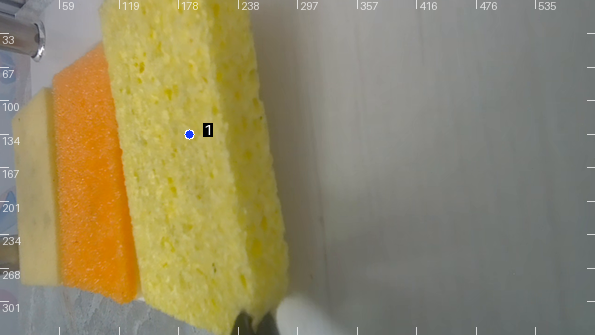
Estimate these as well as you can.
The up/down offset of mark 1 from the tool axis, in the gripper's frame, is 2 inches up.
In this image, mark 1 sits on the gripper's left.
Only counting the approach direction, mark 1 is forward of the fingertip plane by 1 inch.
